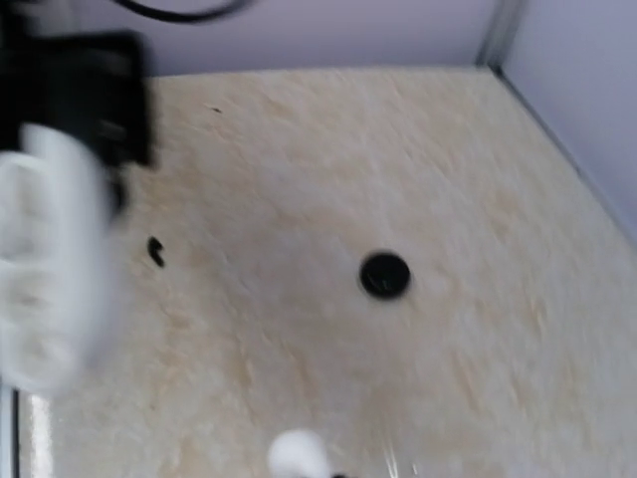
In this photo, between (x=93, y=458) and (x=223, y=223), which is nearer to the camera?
(x=93, y=458)

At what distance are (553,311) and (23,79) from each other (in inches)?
20.33

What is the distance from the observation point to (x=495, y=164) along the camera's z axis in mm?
650

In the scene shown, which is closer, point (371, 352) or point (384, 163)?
point (371, 352)

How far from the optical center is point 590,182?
2.211ft

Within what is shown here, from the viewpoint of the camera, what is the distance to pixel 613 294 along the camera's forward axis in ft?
1.760

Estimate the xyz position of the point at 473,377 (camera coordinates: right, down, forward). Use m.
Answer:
(0.146, 0.126, 0.443)

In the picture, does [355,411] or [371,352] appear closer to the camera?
[355,411]

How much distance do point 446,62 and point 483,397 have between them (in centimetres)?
63.1

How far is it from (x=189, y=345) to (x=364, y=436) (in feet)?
0.540

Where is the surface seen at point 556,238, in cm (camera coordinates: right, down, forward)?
(29.4, -0.1, 57.9)

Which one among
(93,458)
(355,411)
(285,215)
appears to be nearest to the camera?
(93,458)

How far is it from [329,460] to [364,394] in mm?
65

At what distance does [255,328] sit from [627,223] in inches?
20.58

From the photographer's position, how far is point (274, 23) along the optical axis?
2.322 ft

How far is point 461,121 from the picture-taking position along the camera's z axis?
702mm

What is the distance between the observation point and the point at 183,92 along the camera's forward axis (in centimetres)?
64.7

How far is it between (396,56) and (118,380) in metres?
0.671

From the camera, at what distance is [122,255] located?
0.468 metres

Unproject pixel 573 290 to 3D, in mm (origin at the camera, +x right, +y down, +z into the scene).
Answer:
(291, 57, 530)

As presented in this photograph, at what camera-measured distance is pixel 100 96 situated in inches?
6.24

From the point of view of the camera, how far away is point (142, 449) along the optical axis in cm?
35.7

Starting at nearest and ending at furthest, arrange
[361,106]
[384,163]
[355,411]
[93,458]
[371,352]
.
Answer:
1. [93,458]
2. [355,411]
3. [371,352]
4. [384,163]
5. [361,106]
